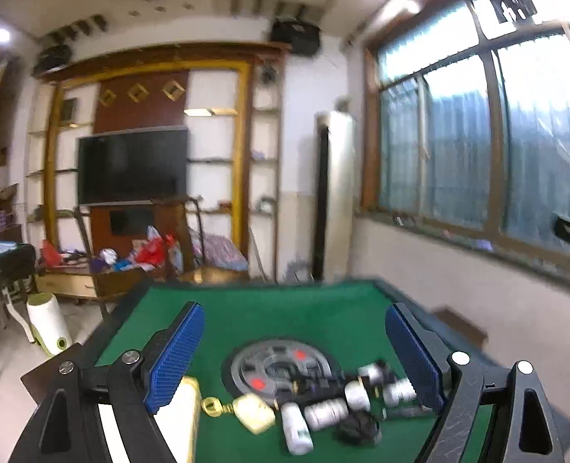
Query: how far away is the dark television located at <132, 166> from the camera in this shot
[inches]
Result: I'd say 78.9 inches.
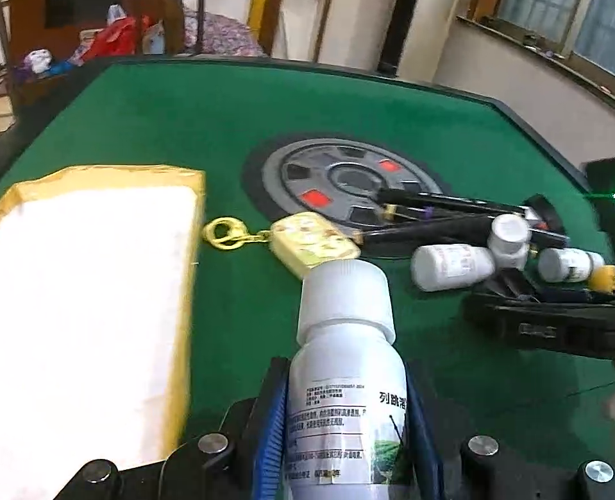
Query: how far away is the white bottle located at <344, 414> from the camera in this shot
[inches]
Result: I'd say 3.4 inches.
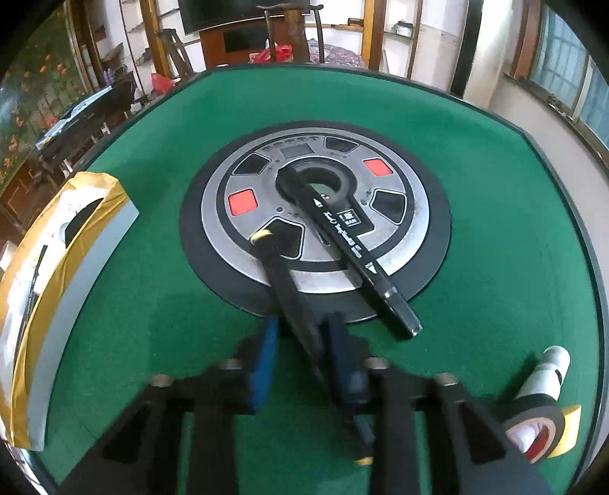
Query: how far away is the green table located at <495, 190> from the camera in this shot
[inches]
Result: I'd say 7.5 inches.
